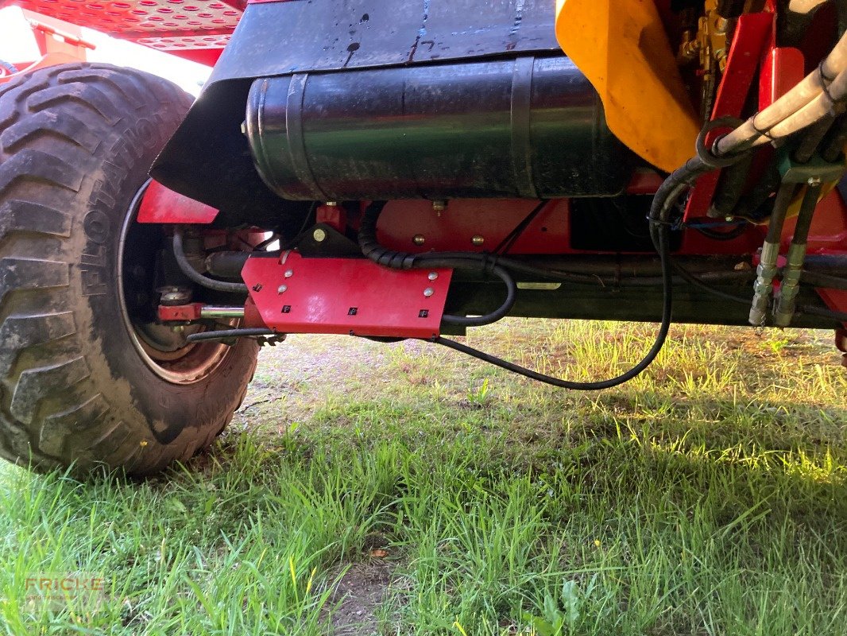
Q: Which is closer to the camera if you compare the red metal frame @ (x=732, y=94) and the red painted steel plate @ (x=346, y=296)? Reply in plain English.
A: Out of the red metal frame @ (x=732, y=94) and the red painted steel plate @ (x=346, y=296), closest to the camera is the red metal frame.
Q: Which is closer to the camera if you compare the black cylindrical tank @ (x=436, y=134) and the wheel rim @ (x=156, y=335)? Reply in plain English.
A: Out of the black cylindrical tank @ (x=436, y=134) and the wheel rim @ (x=156, y=335), closest to the camera is the black cylindrical tank.
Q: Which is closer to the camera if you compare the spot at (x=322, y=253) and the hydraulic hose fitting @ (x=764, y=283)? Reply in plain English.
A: Out of the spot at (x=322, y=253) and the hydraulic hose fitting @ (x=764, y=283), closest to the camera is the hydraulic hose fitting @ (x=764, y=283).
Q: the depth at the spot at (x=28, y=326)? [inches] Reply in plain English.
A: In this image, the depth of the spot at (x=28, y=326) is roughly 73.4 in.
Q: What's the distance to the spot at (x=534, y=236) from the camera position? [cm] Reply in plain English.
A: The estimated depth of the spot at (x=534, y=236) from the camera is 195.8 cm.
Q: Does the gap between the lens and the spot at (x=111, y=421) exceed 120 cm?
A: yes
